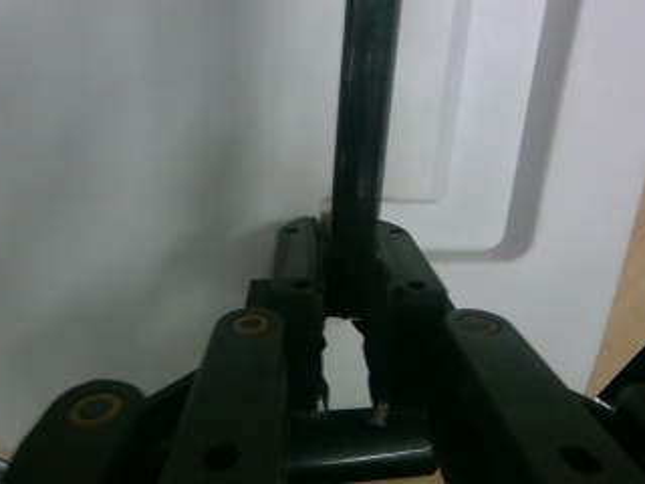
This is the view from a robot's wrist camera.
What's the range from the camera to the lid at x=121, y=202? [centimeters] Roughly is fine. approximately 12 cm
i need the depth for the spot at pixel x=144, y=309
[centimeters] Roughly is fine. approximately 13 cm
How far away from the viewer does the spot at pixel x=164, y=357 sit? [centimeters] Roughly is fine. approximately 12 cm
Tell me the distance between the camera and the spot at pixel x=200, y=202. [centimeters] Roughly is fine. approximately 12 cm
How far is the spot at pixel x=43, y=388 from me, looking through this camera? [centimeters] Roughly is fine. approximately 13 cm
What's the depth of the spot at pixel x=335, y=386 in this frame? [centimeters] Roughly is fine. approximately 12 cm
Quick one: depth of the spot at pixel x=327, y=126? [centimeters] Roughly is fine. approximately 11 cm
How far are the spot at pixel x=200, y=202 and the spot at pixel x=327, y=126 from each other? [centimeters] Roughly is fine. approximately 4 cm
